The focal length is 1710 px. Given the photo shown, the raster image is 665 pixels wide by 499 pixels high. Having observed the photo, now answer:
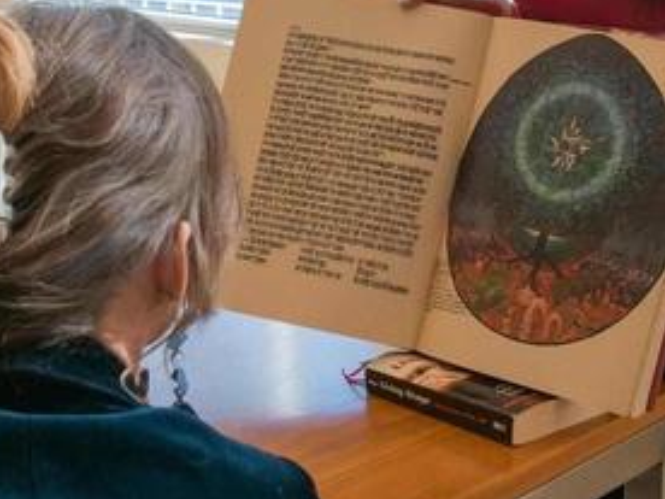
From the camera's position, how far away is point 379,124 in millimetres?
1678

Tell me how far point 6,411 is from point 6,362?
32 millimetres

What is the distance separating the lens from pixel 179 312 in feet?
3.71

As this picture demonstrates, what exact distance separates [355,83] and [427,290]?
218mm

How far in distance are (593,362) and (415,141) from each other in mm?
286

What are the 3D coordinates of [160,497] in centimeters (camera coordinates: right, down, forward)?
(-10, 14, 100)

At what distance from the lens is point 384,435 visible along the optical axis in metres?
1.54

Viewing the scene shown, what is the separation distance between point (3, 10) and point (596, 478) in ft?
2.48

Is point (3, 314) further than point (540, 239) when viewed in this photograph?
No

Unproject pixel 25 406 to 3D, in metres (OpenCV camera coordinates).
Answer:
(-0.18, 0.09, 1.02)

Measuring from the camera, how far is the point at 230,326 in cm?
185

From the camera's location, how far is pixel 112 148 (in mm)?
1036

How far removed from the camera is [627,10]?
5.66 feet

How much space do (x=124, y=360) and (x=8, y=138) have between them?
166 mm

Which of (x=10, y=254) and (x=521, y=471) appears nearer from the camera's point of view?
(x=10, y=254)

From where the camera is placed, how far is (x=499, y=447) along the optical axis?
4.98ft

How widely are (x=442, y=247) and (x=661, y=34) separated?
0.29 m

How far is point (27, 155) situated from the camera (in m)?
1.02

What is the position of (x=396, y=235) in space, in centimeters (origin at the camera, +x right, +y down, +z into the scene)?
(6, -1, 167)

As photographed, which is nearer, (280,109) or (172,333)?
(172,333)

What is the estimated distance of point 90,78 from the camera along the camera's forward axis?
1.03 metres
